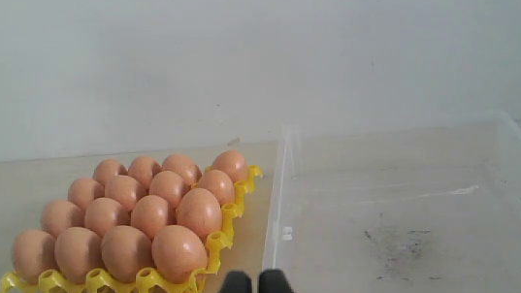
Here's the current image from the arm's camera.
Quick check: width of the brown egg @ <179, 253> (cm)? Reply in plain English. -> The span of the brown egg @ <179, 253> from edge to edge is 4.3 cm.
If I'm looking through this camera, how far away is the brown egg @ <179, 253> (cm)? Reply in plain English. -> From the lens, the brown egg @ <179, 253> is about 39.8 cm away.
